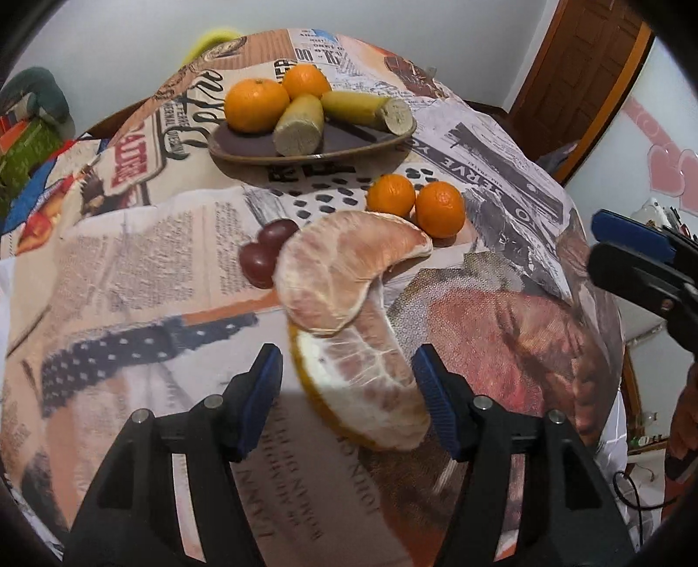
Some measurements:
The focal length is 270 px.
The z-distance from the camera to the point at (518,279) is 0.16 m.
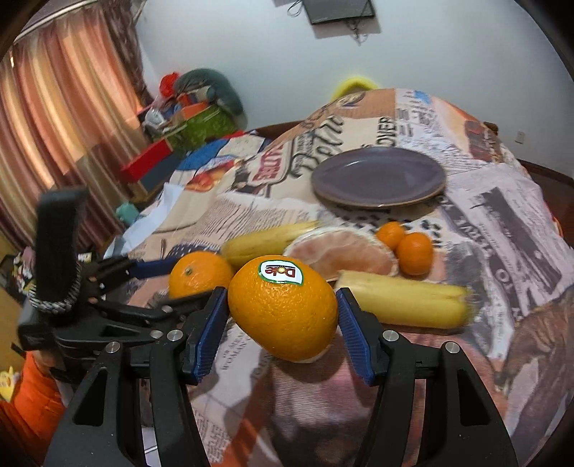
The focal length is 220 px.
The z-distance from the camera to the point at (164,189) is 0.76 m.
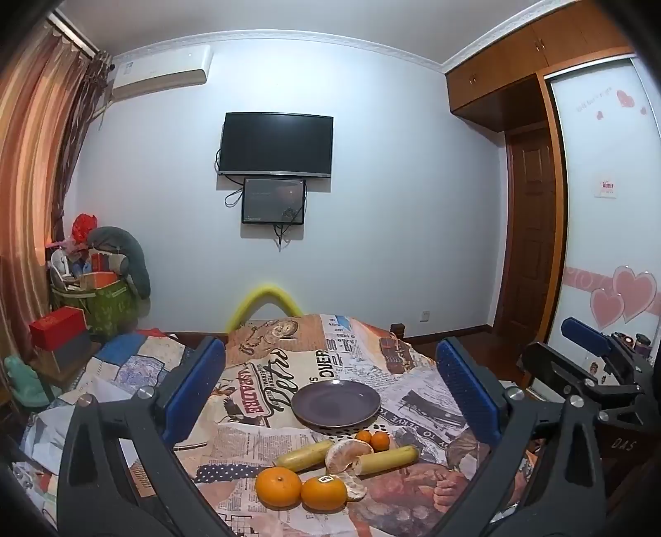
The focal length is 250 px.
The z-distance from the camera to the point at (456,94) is 1.61 m.
